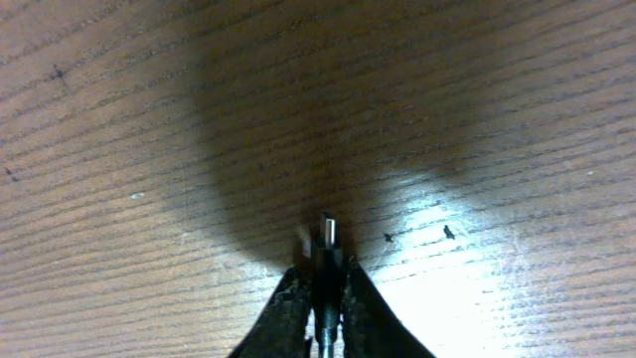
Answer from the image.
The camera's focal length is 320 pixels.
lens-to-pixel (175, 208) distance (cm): 9.0
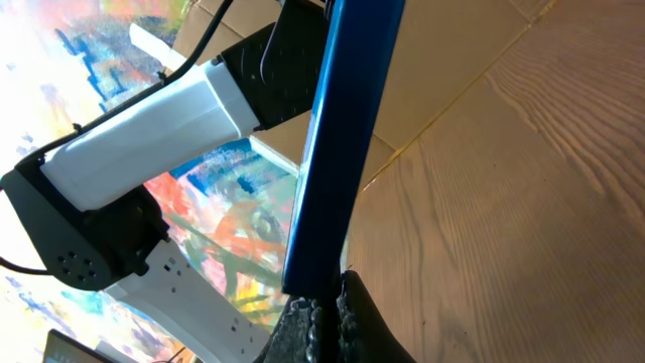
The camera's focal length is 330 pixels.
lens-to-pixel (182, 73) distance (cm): 22.8
